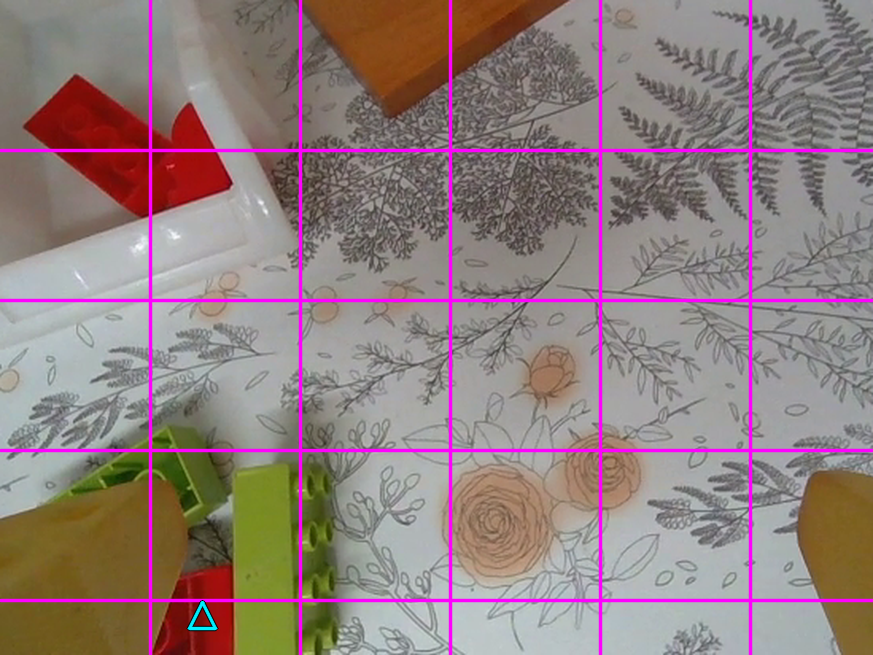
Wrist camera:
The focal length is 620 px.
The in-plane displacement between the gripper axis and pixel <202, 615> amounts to 0.093m to the left and 0.114m down.
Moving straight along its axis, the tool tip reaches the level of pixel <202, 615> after 0.065m.
